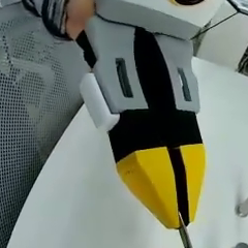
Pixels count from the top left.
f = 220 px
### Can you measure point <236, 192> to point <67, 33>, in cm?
Roughly 26.2cm in a straight line.

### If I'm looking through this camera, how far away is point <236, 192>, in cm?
Looks like 23.6cm.

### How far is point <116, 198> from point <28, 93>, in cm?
My estimate is 17.1cm.

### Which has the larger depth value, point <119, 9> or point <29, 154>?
point <29, 154>

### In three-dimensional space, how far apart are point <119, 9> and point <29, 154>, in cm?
Roughly 21.7cm.

